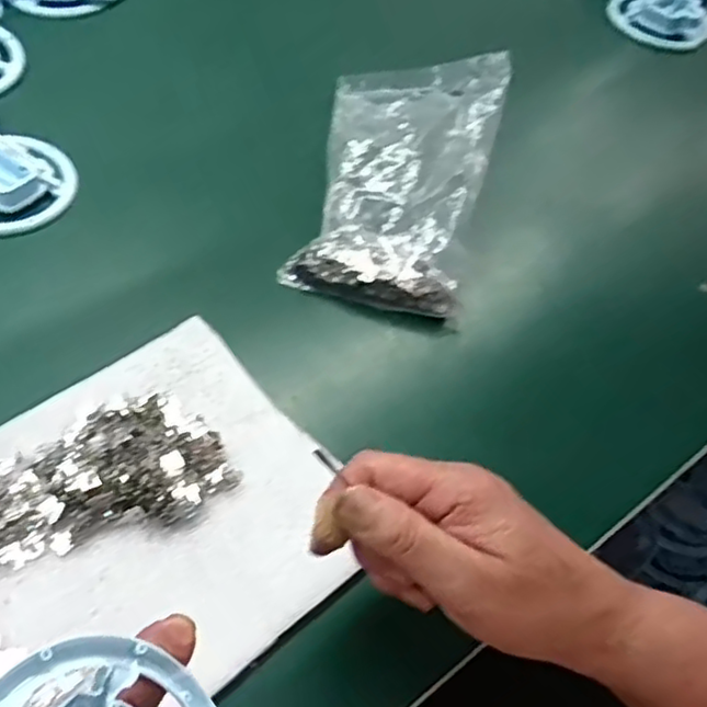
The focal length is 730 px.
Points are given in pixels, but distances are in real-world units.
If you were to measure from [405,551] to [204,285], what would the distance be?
0.287 metres

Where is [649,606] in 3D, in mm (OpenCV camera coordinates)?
(119, 106, 318)

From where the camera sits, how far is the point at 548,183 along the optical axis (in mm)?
1268

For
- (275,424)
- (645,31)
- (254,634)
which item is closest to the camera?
(254,634)

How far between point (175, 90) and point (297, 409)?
43.5cm

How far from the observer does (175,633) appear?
0.762 feet

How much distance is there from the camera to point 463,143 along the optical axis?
0.567 meters

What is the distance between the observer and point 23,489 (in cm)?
36.2

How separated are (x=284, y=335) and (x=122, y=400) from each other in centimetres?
12.7

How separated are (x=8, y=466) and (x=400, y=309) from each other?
0.283m

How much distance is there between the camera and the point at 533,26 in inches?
47.28

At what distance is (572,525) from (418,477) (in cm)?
60.4

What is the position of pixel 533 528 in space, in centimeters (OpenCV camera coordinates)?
(7.2, 7.3, 31.1)

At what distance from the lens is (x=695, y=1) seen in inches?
33.87

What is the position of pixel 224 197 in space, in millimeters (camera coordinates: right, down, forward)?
(-103, -119, 571)

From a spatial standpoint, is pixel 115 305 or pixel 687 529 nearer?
pixel 115 305

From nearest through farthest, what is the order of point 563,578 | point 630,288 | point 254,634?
point 563,578, point 254,634, point 630,288

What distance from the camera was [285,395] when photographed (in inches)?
18.15

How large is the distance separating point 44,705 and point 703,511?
797 millimetres

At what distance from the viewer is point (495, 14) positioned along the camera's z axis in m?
1.249

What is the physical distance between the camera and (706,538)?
2.701ft

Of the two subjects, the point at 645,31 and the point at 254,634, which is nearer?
the point at 254,634
